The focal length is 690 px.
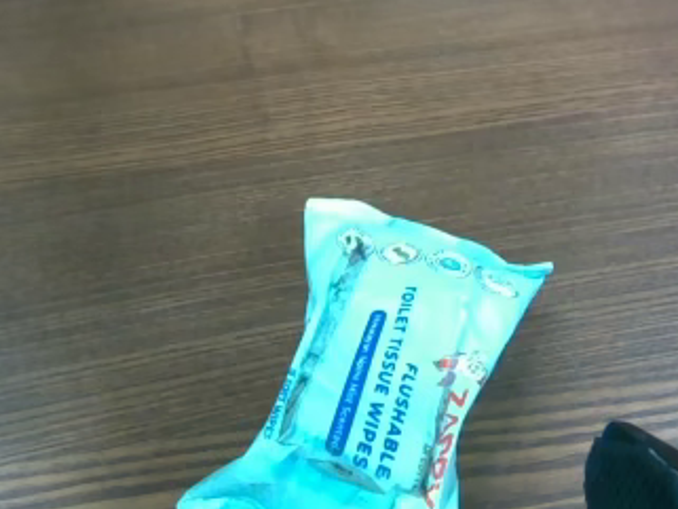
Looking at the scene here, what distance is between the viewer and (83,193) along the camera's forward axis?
0.271 meters

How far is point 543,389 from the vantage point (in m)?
0.241

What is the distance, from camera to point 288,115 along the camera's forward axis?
309 mm

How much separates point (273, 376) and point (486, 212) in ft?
0.369

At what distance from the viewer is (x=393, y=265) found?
0.218m

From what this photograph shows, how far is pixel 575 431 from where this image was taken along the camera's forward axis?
0.234 metres

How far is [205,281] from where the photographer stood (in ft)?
0.828

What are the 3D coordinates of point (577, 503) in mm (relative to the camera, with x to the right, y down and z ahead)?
(70, 74, 220)

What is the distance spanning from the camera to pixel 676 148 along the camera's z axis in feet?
1.041

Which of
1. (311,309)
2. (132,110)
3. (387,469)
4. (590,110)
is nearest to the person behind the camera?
(387,469)

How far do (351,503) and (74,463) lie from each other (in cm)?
9.1

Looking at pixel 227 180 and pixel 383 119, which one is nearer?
pixel 227 180

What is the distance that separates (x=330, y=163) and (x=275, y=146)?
25 millimetres

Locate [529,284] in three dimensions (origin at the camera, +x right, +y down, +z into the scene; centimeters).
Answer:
(5.8, 0.9, 22.3)

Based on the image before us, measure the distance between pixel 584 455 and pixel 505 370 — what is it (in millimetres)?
34

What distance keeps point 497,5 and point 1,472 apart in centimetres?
32.3

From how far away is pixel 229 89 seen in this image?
1.035 ft

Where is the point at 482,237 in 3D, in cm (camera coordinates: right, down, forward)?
(5.4, -0.7, 27.7)

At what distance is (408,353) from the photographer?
0.637ft

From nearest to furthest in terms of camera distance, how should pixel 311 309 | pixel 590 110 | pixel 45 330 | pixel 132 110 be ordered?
pixel 311 309 < pixel 45 330 < pixel 132 110 < pixel 590 110

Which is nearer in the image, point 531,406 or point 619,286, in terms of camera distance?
point 531,406

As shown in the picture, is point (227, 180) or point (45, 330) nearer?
point (45, 330)

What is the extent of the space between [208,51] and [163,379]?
0.177 meters
